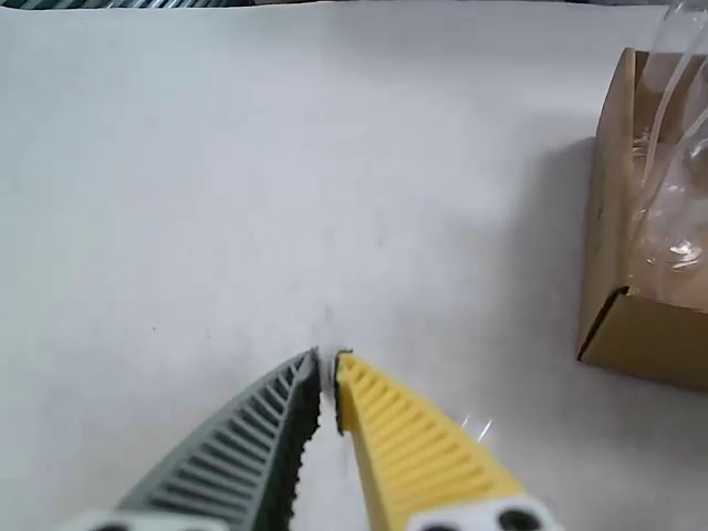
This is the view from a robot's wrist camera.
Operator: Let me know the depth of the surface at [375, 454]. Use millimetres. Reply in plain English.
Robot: The camera is separated from the surface at [375, 454] by 97 mm.
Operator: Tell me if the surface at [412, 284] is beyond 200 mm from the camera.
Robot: yes
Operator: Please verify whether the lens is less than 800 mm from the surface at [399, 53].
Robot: yes
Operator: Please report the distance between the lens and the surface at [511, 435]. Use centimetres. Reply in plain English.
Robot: The surface at [511, 435] is at a depth of 21.4 cm.
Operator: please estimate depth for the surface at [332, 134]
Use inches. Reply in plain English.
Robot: Along the camera's viewing axis, the surface at [332, 134] is 13.7 in out.
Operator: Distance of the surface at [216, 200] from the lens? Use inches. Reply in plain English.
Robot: The surface at [216, 200] is at a depth of 12.6 in.
